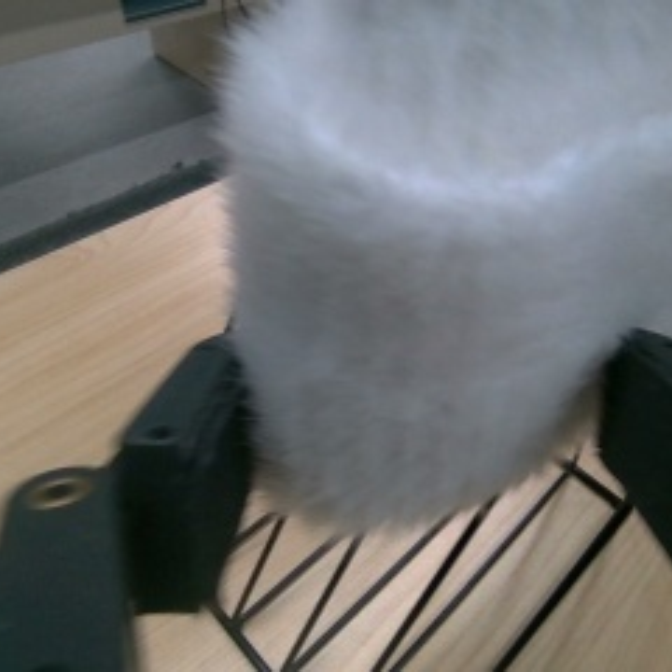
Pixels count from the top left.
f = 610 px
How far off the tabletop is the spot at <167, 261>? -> Relative to the tabletop, the height of the spot at <167, 261> is 0.0 centimeters.
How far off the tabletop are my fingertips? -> The tool tip's height over the tabletop is 20.6 centimeters.
